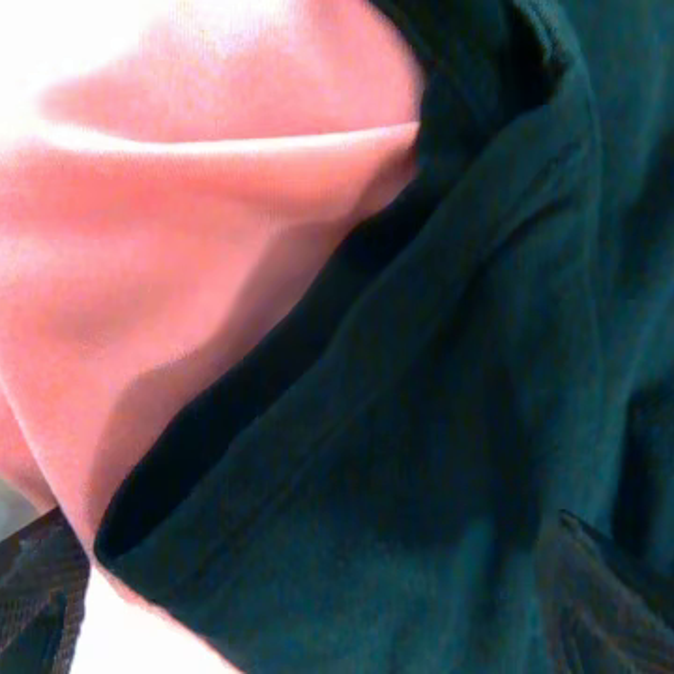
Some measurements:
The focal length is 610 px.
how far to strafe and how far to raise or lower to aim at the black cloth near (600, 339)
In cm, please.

5.1 cm right; 2.6 cm up

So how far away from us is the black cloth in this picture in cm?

10.7 cm

